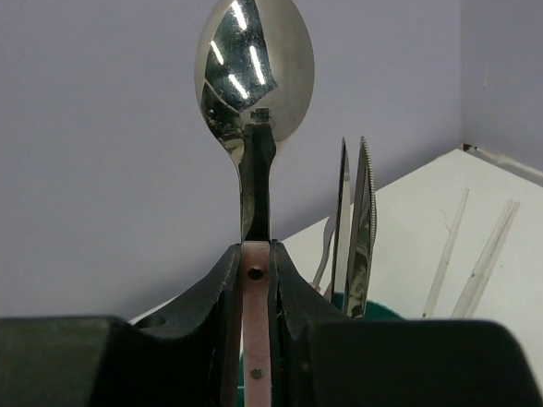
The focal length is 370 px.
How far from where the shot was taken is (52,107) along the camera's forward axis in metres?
0.356

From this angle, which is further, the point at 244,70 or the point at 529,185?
the point at 529,185

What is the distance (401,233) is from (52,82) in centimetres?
41.7

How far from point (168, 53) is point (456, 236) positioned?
37.9cm

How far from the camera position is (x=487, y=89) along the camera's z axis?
1.638 ft

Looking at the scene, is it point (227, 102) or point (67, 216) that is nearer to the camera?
point (227, 102)

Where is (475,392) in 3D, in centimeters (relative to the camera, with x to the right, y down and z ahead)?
(1.7, 1.6, 3.0)

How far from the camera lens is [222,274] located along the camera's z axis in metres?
0.108

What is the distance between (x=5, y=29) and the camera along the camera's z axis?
0.317 meters

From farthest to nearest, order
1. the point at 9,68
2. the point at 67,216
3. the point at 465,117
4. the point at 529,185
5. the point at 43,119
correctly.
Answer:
the point at 465,117 → the point at 529,185 → the point at 67,216 → the point at 43,119 → the point at 9,68

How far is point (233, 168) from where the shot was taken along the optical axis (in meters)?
0.461

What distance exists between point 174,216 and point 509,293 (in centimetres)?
37.7

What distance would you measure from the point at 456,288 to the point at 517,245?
0.089 metres

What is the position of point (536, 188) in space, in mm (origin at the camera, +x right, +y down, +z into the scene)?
(329, -18, 450)

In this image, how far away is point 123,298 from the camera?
1.598 ft

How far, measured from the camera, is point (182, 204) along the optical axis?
1.495ft

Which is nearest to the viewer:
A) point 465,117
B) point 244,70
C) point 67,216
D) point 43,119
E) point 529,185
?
point 244,70

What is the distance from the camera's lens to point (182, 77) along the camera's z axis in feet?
1.274

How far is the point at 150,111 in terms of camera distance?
1.284 feet

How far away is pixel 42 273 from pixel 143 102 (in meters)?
0.239

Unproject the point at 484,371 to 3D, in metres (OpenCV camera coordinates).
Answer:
(0.018, 0.014, 0.031)

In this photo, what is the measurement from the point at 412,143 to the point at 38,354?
57.7 centimetres

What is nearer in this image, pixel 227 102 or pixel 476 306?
pixel 227 102
